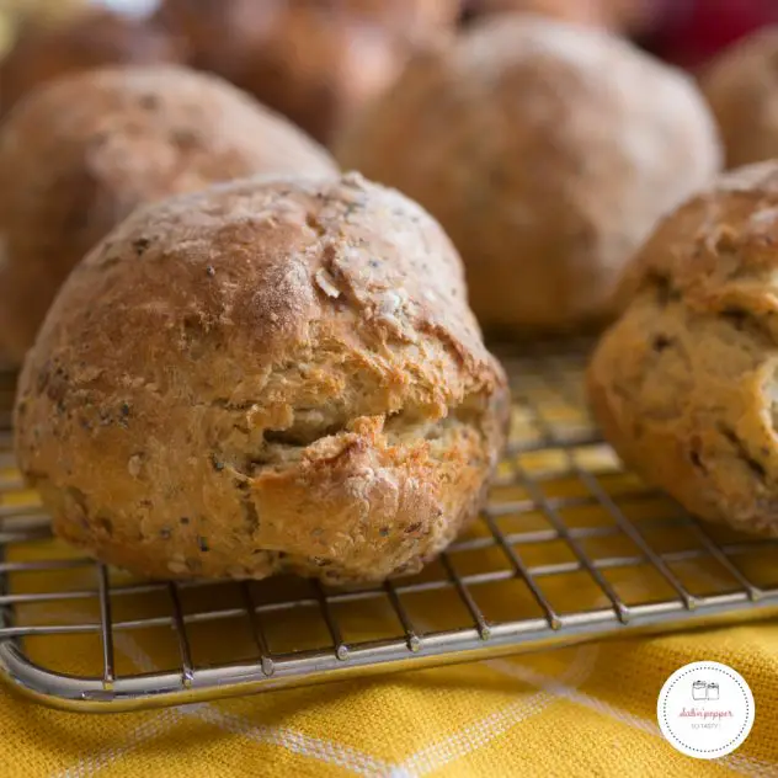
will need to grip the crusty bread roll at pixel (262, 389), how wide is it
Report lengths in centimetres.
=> Approx. 7.9 cm
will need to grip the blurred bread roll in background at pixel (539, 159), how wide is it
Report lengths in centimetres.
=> Approx. 8.8 cm
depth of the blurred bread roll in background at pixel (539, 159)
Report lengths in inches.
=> Approx. 14.5 in
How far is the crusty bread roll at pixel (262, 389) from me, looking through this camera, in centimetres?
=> Approx. 24.9 cm
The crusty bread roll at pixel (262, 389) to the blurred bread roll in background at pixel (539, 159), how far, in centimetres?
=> Approx. 14.4 cm
